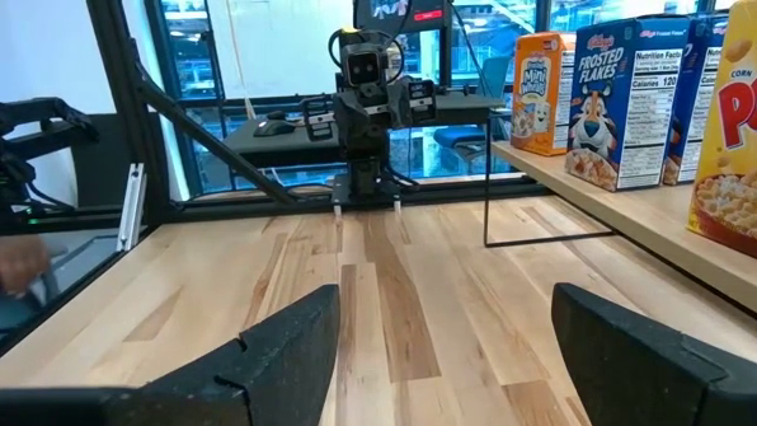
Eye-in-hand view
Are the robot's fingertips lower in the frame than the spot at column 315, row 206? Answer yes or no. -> Yes
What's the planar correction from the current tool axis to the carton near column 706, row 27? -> 19.5 cm right / 8.8 cm up
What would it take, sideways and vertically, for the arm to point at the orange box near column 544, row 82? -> 12.9 cm right / 4.9 cm up
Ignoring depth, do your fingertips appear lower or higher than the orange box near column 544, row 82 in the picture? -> Lower
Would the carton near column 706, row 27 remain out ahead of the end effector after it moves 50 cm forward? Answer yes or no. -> No
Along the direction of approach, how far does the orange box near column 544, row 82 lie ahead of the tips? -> ~36.5 cm
